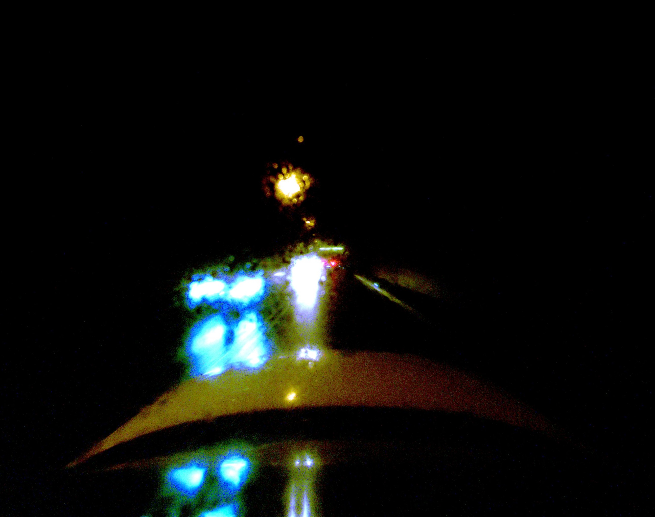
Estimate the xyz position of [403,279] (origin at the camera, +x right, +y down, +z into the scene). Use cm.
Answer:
(354, 112, 1222)

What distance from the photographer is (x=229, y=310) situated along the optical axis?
951cm

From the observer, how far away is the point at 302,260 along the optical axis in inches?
1393

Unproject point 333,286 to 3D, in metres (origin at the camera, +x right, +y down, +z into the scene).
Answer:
(0.55, 9.01, 77.01)

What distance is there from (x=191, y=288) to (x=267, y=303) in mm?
4342

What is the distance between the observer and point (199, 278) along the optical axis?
12338 millimetres

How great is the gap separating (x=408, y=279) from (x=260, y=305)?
258 inches

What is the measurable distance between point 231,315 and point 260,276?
1.85 meters

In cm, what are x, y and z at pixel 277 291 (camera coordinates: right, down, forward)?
(-225, 142, 1017)

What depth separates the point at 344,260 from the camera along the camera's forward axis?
77141 millimetres

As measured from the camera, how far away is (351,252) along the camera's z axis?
7711 centimetres

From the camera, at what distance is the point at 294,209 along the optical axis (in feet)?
57.1

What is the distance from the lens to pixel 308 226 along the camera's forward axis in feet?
80.2

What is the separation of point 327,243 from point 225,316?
2681 inches

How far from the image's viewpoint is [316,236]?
76715 millimetres

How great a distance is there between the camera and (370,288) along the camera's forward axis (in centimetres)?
1227
